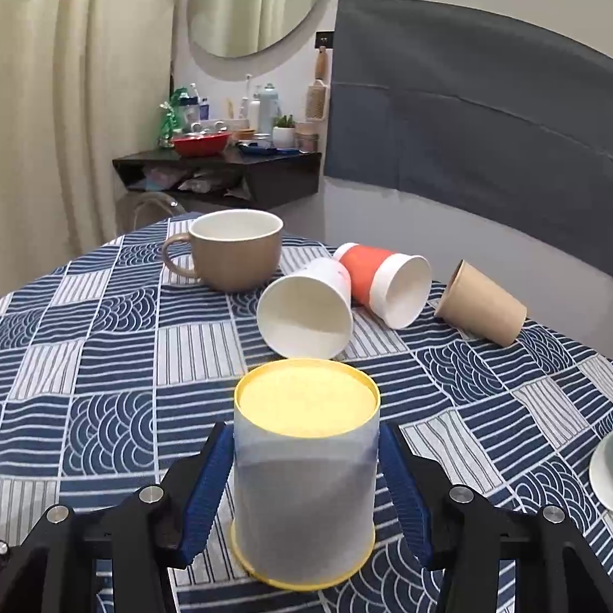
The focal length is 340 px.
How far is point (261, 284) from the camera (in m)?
0.345
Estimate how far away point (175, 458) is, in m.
0.194
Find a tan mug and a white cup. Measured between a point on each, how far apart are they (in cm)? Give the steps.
Tan mug: at (231, 249), depth: about 29.8 cm
White cup: at (305, 316), depth: about 27.4 cm
Offset across the image: about 9.5 cm
Depth offset = 29.8 - 27.4 = 2.4 cm
Total distance = sqrt(offset across the image^2 + depth offset^2) = sqrt(9.5^2 + 2.4^2) = 9.8 cm
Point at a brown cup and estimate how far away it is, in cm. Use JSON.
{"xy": [482, 310], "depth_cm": 29.2}
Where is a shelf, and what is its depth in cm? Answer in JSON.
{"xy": [221, 169], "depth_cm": 73.7}
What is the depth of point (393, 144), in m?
0.768
